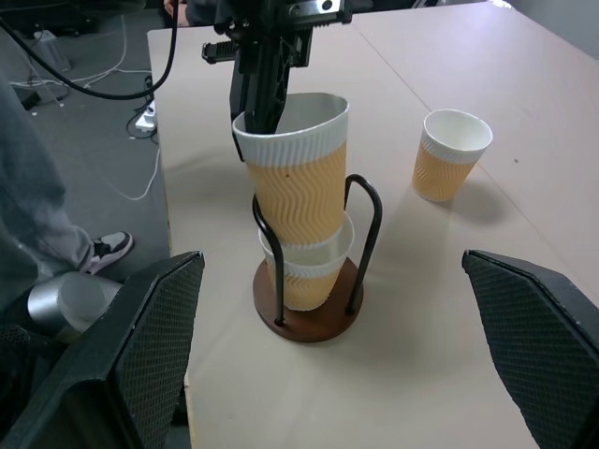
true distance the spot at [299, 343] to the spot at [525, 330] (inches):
10.2
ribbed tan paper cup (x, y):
[299, 187]
